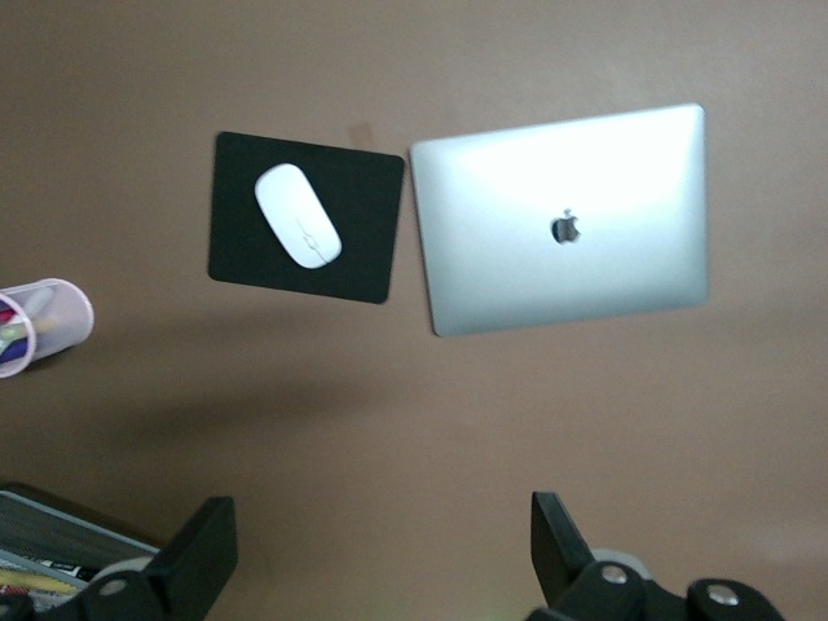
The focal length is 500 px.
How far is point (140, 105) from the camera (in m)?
0.527
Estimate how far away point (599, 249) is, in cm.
54.0
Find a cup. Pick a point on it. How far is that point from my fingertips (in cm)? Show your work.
Where the fingertips would meet: at (386, 505), depth ≈ 16.4 cm
Cup: at (47, 316), depth ≈ 52.2 cm
Forward = object depth - fingertip depth = 52.2 - 16.4 = 35.8 cm
Right of the fingertips ≈ -38.0 cm
Down from the fingertips ≈ -6.2 cm
Distance = sqrt(forward^2 + right^2 + down^2) = sqrt(35.8^2 + (-38.0)^2 + (-6.2)^2) = 52.6 cm
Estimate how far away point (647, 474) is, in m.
0.598
